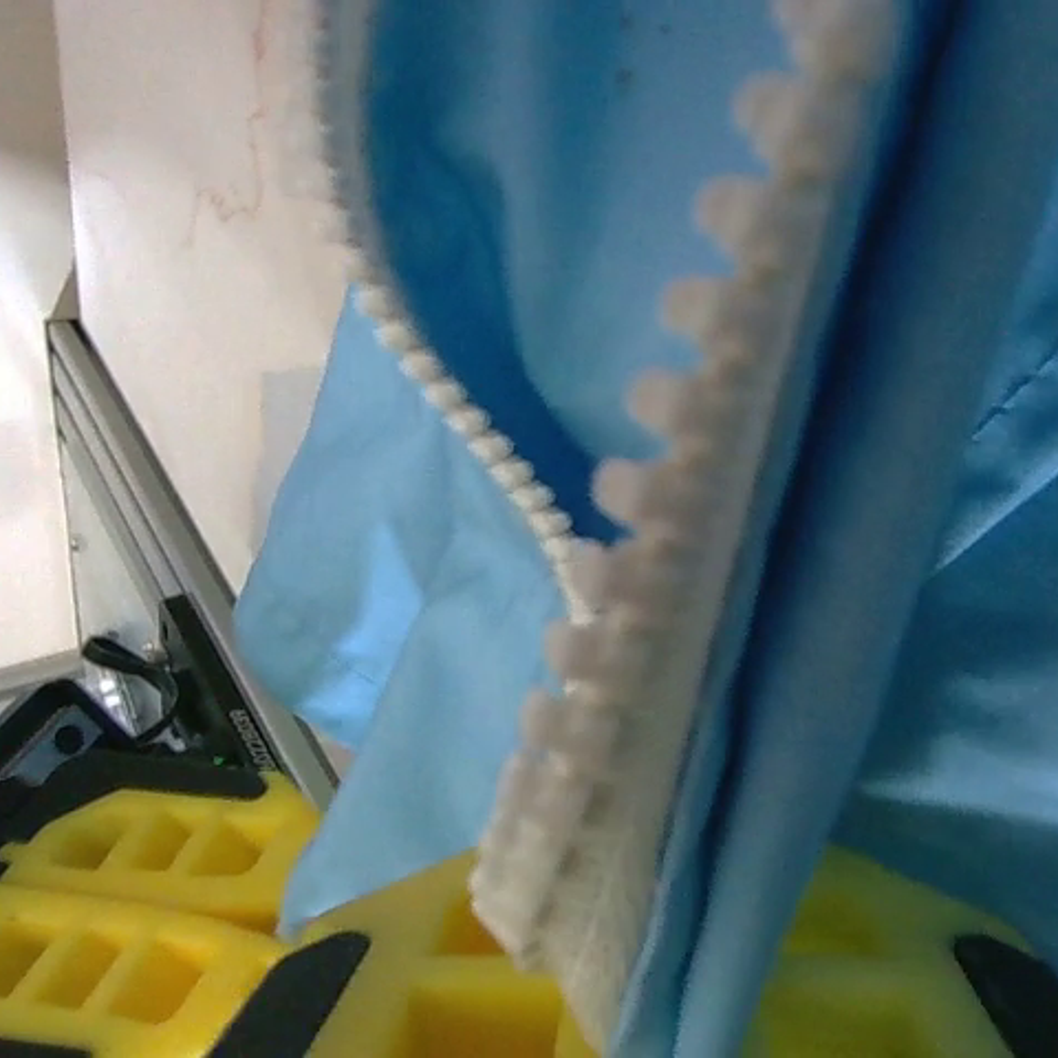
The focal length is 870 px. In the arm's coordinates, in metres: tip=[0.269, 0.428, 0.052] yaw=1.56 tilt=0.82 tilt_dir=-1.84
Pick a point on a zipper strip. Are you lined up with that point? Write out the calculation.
Zipper strip: at (655, 554)
Where the gripper would land, going straight down: (803, 755)
Offset right in the picture ≈ 0.024 m, after correcting for the viewing angle (in raw pixels, the point is left of the landing spot)
Offset up in the picture ≈ 0.043 m
Picture right, in the arm's axes = (cos(yaw), sin(yaw)) = (cos(1.56), sin(1.56)) = (0.011, 1.000)
Picture up, in the arm's axes = (-sin(yaw), cos(yaw)) = (-1.000, 0.011)
Move = offset right × picture right + offset up × picture up = 0.024 × (0.011, 1.000) + 0.043 × (-1.000, 0.011) = (-0.043, 0.024) m
Target = tip + move = (0.269, 0.428) + (-0.043, 0.024) = (0.226, 0.452) m
Length of the move = √((-0.043)² + 0.024²) = 0.049 m
Lined up (within 0.02 m)? 0.049 ≥ 0.02, so no
